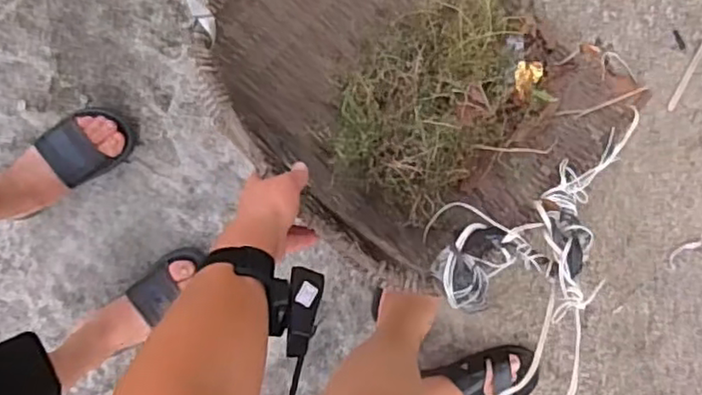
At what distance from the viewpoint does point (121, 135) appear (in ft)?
3.378

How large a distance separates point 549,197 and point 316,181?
30.6 centimetres

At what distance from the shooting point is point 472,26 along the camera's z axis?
2.301ft

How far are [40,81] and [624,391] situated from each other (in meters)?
1.064

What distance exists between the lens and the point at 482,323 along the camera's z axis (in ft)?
3.412

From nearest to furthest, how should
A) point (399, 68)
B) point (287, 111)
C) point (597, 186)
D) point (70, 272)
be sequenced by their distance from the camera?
point (399, 68), point (287, 111), point (597, 186), point (70, 272)

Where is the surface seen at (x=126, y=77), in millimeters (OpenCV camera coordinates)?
(-347, -193, 1052)

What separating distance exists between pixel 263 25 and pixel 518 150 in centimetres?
34.7

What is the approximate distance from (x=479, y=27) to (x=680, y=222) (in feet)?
1.641

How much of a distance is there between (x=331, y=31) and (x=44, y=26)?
20.19 inches

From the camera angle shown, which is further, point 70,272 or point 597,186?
point 70,272

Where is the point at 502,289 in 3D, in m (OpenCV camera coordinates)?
(0.250, 0.149, 1.024)

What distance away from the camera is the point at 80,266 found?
1.133 meters

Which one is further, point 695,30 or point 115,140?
point 115,140

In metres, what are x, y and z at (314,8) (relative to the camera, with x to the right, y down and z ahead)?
(-0.042, -0.236, 0.794)

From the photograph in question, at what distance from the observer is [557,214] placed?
708mm

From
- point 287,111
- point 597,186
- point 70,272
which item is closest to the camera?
point 287,111

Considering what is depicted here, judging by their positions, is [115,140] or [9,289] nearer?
[115,140]

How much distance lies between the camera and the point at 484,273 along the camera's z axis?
683 millimetres

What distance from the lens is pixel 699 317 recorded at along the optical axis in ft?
3.182

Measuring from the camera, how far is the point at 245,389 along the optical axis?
0.427m

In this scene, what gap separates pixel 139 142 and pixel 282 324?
0.630 m

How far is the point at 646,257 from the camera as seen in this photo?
960mm
